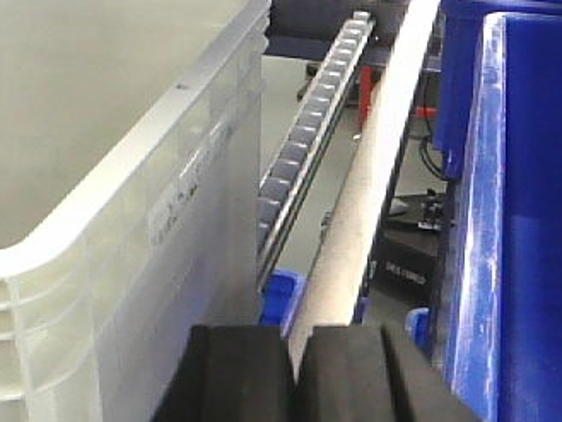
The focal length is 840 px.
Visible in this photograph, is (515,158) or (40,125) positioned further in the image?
(515,158)

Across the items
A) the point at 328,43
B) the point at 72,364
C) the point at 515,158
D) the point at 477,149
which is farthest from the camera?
the point at 328,43

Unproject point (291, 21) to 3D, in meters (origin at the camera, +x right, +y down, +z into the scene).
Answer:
(0.014, -0.259, 1.137)

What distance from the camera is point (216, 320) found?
1.567 feet

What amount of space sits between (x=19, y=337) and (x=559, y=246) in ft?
1.618

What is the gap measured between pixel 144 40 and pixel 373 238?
240 millimetres

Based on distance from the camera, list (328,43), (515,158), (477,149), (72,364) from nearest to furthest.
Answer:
(72,364) < (477,149) < (515,158) < (328,43)

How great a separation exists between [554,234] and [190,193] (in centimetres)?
38.7

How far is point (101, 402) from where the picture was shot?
12.40 inches

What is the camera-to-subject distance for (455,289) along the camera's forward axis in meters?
0.328

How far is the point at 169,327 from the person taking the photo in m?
0.386

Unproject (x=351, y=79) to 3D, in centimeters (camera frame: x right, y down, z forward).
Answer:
(8.2, -15.4, 97.6)

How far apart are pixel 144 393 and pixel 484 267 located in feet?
0.507

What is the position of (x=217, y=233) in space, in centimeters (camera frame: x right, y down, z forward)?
(-3.3, 1.2, 44.0)

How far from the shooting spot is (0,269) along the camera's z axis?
0.234 m

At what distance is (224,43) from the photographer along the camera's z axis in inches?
15.06

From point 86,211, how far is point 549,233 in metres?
0.486

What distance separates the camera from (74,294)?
0.268m

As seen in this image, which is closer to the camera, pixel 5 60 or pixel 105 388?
pixel 105 388

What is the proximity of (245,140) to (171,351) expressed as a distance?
0.121 meters

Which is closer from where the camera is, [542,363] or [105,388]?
[105,388]

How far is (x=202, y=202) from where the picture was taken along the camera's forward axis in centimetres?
39.4

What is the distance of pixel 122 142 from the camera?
11.58 inches
